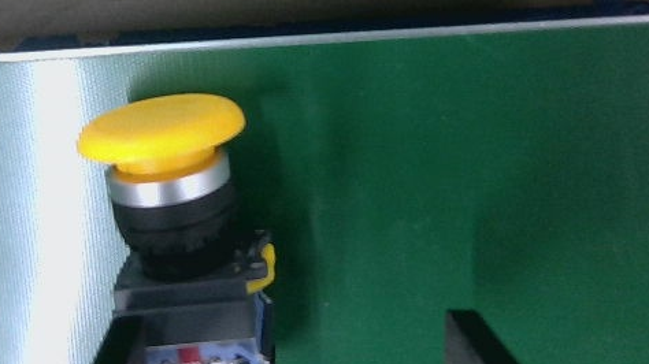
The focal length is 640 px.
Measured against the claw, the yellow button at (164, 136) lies left.
